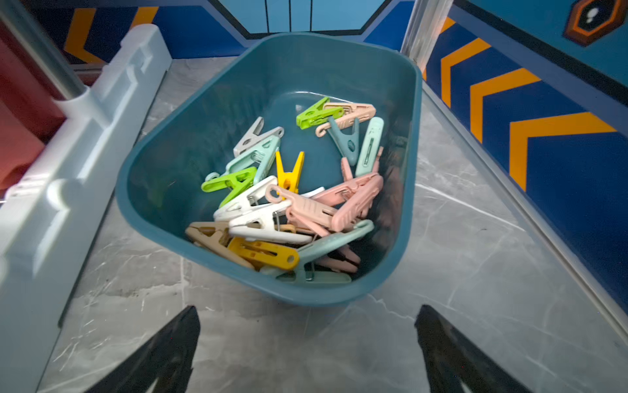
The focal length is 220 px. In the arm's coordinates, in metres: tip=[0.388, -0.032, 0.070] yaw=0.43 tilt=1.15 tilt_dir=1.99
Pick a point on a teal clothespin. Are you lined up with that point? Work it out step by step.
Teal clothespin: pixel (347, 142)
Spot straight below the gripper: (306, 338)
Gap right in the image ≈ 0.037 m
Gap up in the image ≈ 0.140 m
Image right, in the arm's axes = (cos(yaw), sin(yaw)) = (cos(0.43), sin(0.43)) = (0.909, 0.417)
Image up, in the arm's axes = (-sin(yaw), cos(yaw)) = (-0.417, 0.909)
Move = gap right × image right + gap up × image up = 0.037 × (0.909, 0.417) + 0.140 × (-0.417, 0.909) = (-0.025, 0.143) m
Target = tip + move = (0.388, -0.032) + (-0.025, 0.143) = (0.363, 0.111) m
Distance to move = √((-0.025)² + 0.143²) = 0.145 m
Lined up (within 0.02 m)? 0.145 ≥ 0.02, so no
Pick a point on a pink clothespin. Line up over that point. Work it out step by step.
Pink clothespin: pixel (356, 111)
Spot straight below the gripper: (306, 338)
Gap right in the image ≈ 0.052 m
Gap up in the image ≈ 0.193 m
Image right, in the arm's axes = (cos(yaw), sin(yaw)) = (cos(0.43), sin(0.43)) = (0.909, 0.417)
Image up, in the arm's axes = (-sin(yaw), cos(yaw)) = (-0.417, 0.909)
Move = gap right × image right + gap up × image up = 0.052 × (0.909, 0.417) + 0.193 × (-0.417, 0.909) = (-0.033, 0.197) m
Target = tip + move = (0.388, -0.032) + (-0.033, 0.197) = (0.355, 0.165) m
Distance to move = √((-0.033)² + 0.197²) = 0.200 m
Lined up to begin with (within 0.02 m)? 0.200 ≥ 0.02, so no
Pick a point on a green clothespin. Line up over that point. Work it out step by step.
Green clothespin: pixel (315, 116)
Spot straight below the gripper: (306, 338)
Gap right in the image ≈ 0.008 m
Gap up in the image ≈ 0.188 m
Image right, in the arm's axes = (cos(yaw), sin(yaw)) = (cos(0.43), sin(0.43)) = (0.909, 0.417)
Image up, in the arm's axes = (-sin(yaw), cos(yaw)) = (-0.417, 0.909)
Move = gap right × image right + gap up × image up = 0.008 × (0.909, 0.417) + 0.188 × (-0.417, 0.909) = (-0.071, 0.174) m
Target = tip + move = (0.388, -0.032) + (-0.071, 0.174) = (0.317, 0.142) m
Distance to move = √((-0.071)² + 0.174²) = 0.188 m
Lined up to begin with (within 0.02 m)? 0.188 ≥ 0.02, so no
